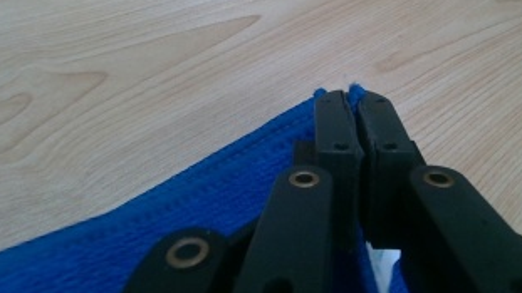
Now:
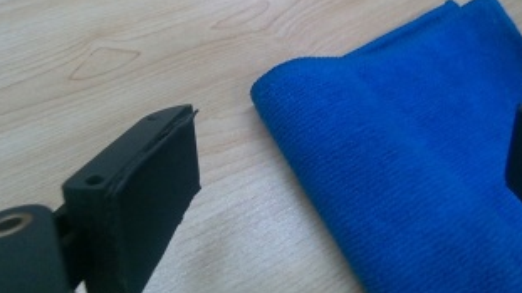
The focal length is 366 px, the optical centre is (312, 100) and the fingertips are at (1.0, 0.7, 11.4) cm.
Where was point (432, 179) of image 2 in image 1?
out of view
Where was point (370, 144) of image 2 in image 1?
out of view
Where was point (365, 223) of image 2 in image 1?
out of view
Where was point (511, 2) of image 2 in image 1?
[416, 84]
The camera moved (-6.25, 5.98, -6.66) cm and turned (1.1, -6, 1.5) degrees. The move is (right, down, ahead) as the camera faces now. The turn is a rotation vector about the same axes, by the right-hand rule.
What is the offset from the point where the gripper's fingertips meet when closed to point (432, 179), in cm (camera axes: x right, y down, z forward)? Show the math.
In image 1: out of view, so can't triangulate
Estimated depth ≈ 13.8 cm
Right of the camera = (x - centre x) * depth / focal length = (432 - 312) * 13.8 / 366 = 4.5 cm
Down from the camera = (y - centre y) * depth / focal length = (179 - 100) * 13.8 / 366 = 3.0 cm
From the fingertips = (right, down, depth) - fingertips = (4.5, 3.0, 13.8) - (1.0, 0.7, 11.4) = (3.5, 2.3, 2.4) cm
Between the fingers? no
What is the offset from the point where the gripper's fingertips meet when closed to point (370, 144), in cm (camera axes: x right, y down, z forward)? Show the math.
In image 1: out of view, so can't triangulate
Estimated depth ≈ 14.2 cm
Right of the camera = (x - centre x) * depth / focal length = (370 - 312) * 14.2 / 366 = 2.3 cm
Down from the camera = (y - centre y) * depth / focal length = (144 - 100) * 14.2 / 366 = 1.7 cm
From the fingertips = (right, down, depth) - fingertips = (2.3, 1.7, 14.2) - (1.0, 0.7, 11.4) = (1.3, 1.0, 2.8) cm
Between the fingers? no
